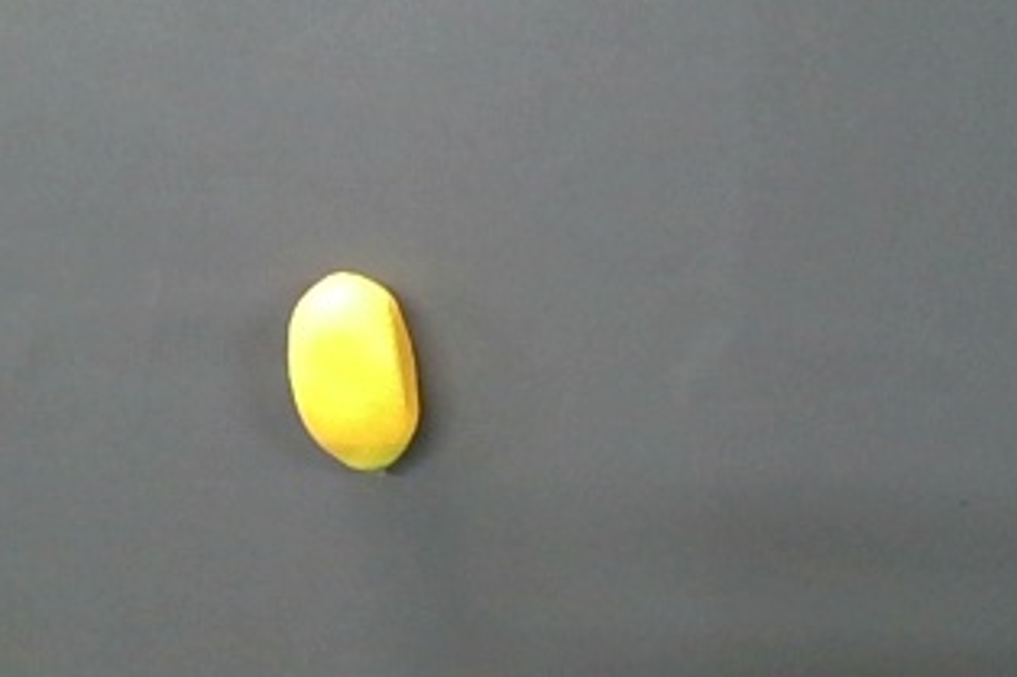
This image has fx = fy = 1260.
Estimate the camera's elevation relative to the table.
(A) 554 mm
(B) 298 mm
(A)
